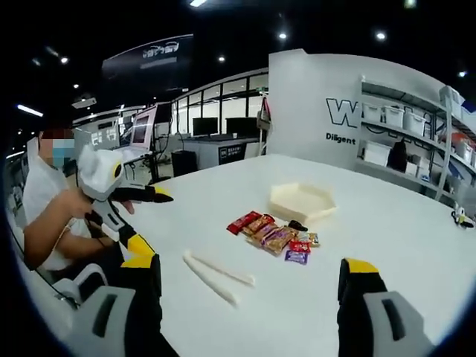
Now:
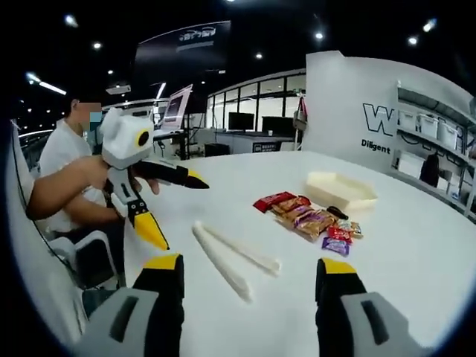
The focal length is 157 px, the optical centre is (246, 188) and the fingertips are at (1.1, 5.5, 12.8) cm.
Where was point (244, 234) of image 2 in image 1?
[223, 256]
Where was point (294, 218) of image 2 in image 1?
[261, 238]
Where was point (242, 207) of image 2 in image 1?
[217, 230]
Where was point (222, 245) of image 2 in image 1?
[209, 268]
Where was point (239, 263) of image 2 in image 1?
[224, 281]
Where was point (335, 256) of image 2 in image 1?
[296, 265]
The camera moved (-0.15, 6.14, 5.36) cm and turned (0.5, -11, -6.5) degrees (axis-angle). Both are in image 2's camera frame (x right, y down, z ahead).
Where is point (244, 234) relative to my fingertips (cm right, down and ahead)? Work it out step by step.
Match in image 1: (223, 256)
Lens distortion: too large to triangulate
Depth ≈ 22.2 cm
Right of the camera ≈ -0.4 cm
Down from the camera ≈ 6.8 cm
From the fingertips = (right, down, depth) − fingertips = (-0.4, 6.8, 22.2) − (1.1, 5.5, 12.8) = (-1.5, 1.3, 9.4) cm
Between the fingers? no
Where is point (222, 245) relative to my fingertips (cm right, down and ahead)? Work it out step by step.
Match in image 1: (209, 268)
Lens distortion: too large to triangulate
Depth ≈ 19.7 cm
Right of the camera ≈ -3.2 cm
Down from the camera ≈ 7.6 cm
From the fingertips = (right, down, depth) − fingertips = (-3.2, 7.6, 19.7) − (1.1, 5.5, 12.8) = (-4.3, 2.1, 6.9) cm
Between the fingers? no
